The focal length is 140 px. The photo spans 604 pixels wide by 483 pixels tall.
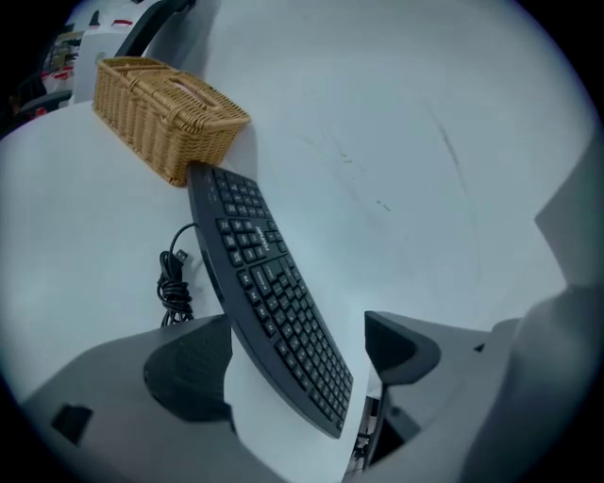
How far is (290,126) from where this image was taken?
17.1cm

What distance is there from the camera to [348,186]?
19.4 centimetres

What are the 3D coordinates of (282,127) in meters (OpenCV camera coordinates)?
(-0.028, -0.166, 0.173)

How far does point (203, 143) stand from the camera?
13.1cm

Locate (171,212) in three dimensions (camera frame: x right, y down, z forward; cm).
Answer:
(-26.6, -6.0, 22.7)

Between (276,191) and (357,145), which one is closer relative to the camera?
(357,145)

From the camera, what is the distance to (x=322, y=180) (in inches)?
7.93

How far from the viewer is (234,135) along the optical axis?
174 millimetres

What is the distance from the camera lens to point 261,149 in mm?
200

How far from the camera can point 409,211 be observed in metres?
0.181

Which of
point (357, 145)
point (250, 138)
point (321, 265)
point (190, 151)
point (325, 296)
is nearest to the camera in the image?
point (190, 151)

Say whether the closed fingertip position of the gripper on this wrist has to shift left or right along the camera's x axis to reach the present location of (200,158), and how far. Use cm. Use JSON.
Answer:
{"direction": "left", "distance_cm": 14.5}

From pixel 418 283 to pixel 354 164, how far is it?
261 millimetres

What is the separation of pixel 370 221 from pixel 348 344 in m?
0.490

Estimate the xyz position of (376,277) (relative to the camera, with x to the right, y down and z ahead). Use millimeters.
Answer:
(149, 73, 264)

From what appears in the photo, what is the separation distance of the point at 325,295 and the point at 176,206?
1.294 feet

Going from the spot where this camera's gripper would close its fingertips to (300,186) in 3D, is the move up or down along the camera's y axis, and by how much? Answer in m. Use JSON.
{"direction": "up", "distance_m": 0.141}

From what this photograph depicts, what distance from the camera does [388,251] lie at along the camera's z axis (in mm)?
226

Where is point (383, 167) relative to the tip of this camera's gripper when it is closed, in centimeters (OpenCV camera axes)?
(10.2, -15.4, 5.4)

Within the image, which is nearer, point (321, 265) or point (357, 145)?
point (357, 145)

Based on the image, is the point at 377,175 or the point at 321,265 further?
the point at 321,265

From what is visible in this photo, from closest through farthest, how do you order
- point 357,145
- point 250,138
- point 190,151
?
point 190,151
point 357,145
point 250,138

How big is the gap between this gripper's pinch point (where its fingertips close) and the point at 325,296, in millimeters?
254

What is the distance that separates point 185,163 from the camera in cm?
13.9

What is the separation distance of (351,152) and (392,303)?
0.326m

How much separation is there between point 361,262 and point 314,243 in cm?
9.7

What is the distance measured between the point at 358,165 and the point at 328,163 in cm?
4.1
